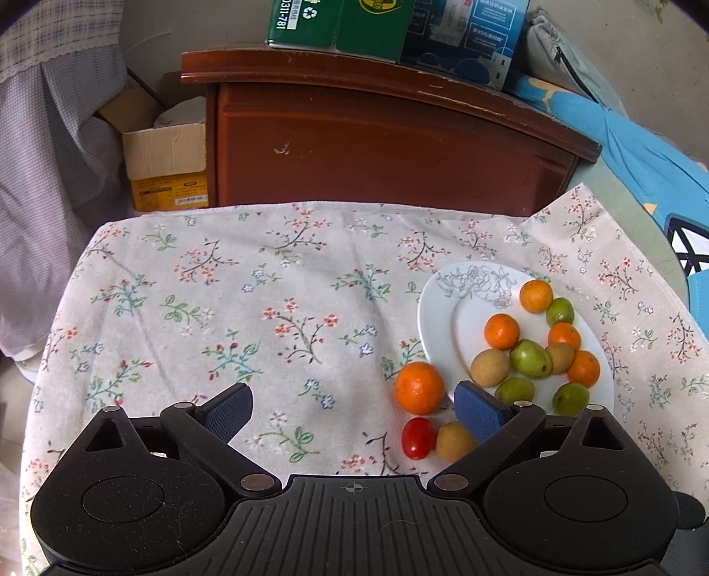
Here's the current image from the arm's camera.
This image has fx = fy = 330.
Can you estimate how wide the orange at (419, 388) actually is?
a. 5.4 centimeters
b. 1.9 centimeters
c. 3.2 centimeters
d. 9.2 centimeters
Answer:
c. 3.2 centimeters
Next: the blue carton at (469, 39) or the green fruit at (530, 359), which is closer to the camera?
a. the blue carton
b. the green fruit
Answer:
b. the green fruit
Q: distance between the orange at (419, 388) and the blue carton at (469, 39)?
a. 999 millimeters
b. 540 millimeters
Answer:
b. 540 millimeters
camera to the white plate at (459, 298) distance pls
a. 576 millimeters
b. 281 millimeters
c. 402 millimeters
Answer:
b. 281 millimeters
